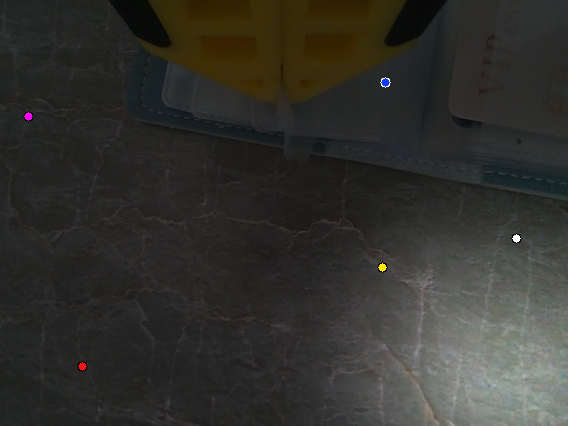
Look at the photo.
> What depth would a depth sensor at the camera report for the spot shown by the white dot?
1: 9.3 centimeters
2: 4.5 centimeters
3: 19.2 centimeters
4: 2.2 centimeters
1
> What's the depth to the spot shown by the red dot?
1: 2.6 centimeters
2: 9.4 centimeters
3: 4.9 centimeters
2
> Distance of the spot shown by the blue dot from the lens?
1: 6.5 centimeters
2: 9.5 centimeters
2
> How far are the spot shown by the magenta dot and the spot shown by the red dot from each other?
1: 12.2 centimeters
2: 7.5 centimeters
2
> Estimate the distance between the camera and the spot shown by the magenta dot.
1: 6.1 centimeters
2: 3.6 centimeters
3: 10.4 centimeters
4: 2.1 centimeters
3
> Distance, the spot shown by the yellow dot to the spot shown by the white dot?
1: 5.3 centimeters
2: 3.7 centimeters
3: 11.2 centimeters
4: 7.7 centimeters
2
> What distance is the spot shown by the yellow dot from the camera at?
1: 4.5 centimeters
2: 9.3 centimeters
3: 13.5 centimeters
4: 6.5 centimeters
2
